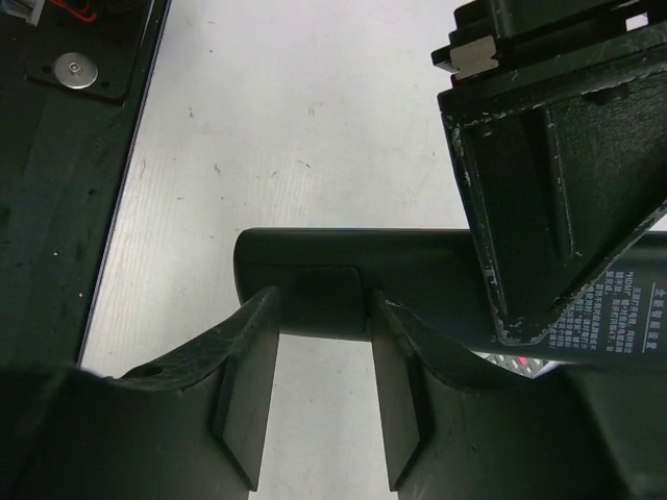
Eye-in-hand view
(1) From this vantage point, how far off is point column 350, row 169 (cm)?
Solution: 38.0 centimeters.
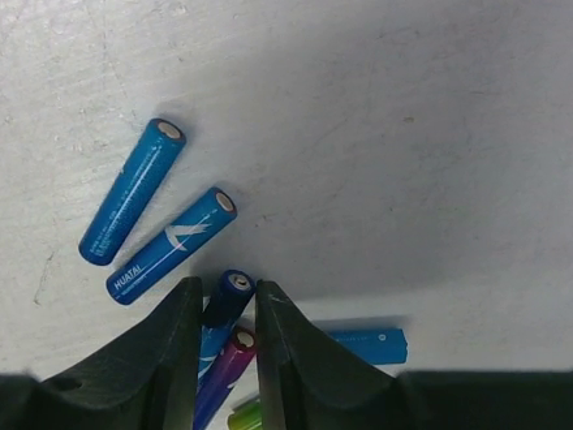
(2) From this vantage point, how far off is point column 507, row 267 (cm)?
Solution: 14.8 centimeters.
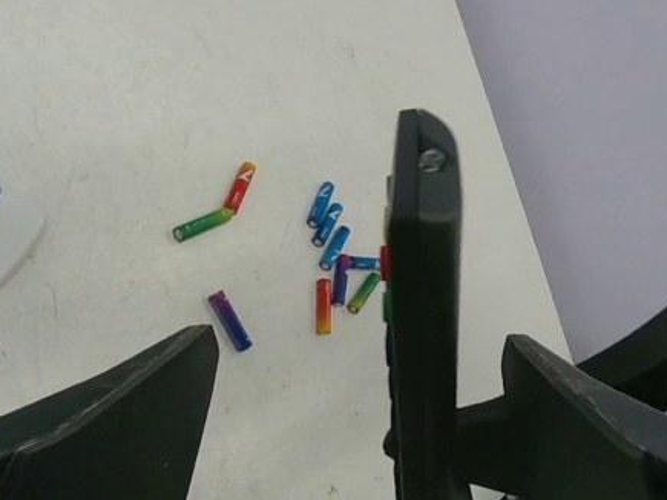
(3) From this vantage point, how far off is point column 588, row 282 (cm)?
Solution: 73.0 centimeters.
